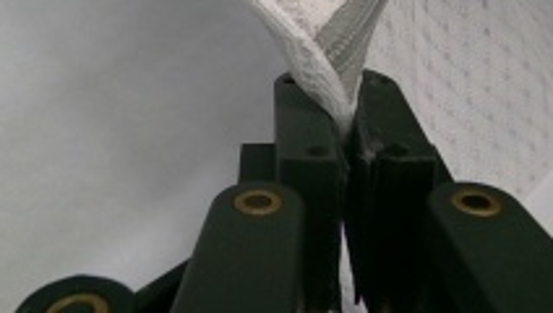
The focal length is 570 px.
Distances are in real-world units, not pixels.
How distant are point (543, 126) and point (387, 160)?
11.2 cm

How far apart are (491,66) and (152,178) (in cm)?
10.3

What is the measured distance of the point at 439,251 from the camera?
2.66 inches

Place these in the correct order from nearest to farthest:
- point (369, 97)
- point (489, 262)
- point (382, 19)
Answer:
point (489, 262) → point (369, 97) → point (382, 19)

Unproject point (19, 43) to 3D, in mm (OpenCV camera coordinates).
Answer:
(-53, -23, 114)

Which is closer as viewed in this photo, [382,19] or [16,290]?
[16,290]

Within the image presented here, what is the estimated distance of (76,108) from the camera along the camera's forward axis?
0.116 metres

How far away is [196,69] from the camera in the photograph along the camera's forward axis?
0.420ft

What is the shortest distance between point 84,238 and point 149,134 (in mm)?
25

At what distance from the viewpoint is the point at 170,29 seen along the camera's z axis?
12.7 centimetres

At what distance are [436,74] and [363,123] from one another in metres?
0.074

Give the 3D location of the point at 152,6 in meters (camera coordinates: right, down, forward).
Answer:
(-0.028, -0.034, 0.126)

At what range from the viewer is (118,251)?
0.115 metres

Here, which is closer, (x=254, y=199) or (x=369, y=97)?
(x=254, y=199)

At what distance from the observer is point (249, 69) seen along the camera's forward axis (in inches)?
5.24

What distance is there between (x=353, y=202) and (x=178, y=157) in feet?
0.165

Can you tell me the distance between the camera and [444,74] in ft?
0.506

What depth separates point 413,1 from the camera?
0.503 ft

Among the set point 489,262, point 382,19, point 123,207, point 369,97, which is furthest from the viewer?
point 382,19

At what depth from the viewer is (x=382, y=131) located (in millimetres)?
83

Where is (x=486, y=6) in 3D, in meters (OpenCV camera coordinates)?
(0.063, -0.045, 0.166)

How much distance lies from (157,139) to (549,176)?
11.5cm

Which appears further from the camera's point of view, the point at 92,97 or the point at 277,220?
the point at 92,97
